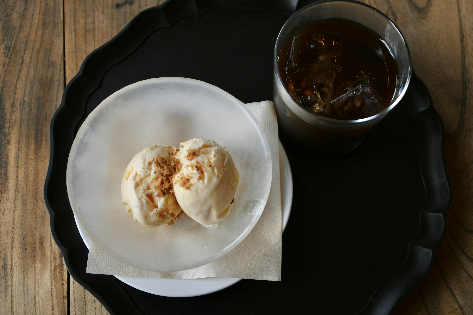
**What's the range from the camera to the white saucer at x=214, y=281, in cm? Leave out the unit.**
23

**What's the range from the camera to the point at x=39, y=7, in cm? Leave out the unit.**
31

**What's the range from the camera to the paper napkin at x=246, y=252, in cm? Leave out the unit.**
23

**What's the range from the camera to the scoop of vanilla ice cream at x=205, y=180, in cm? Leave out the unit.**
22

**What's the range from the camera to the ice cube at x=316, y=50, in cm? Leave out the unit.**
23

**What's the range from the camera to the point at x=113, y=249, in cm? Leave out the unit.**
22

